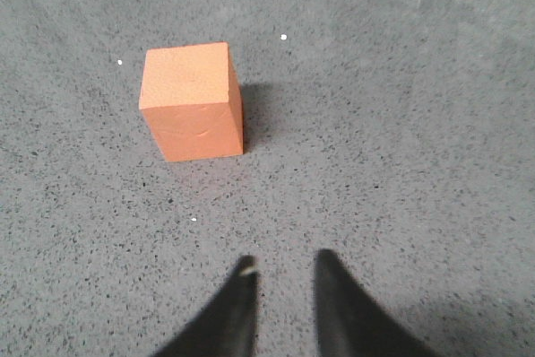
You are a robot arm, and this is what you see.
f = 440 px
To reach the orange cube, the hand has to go left.
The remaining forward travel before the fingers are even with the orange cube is 192 millimetres.
